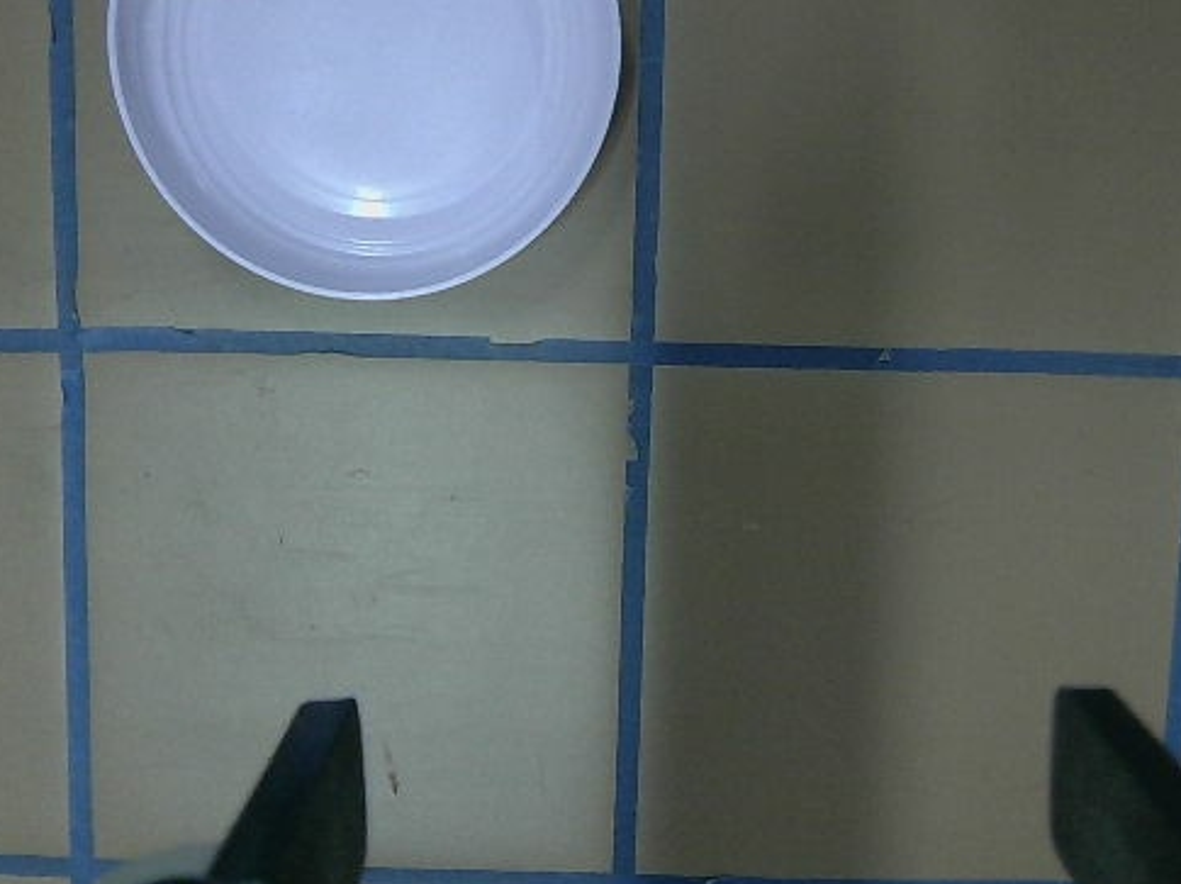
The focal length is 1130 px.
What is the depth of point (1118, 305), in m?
0.48
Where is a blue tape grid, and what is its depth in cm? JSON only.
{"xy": [651, 356], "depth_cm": 48.2}
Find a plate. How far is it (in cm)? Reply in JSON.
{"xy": [366, 30], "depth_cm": 46.3}
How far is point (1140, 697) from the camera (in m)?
0.50
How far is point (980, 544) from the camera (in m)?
0.49
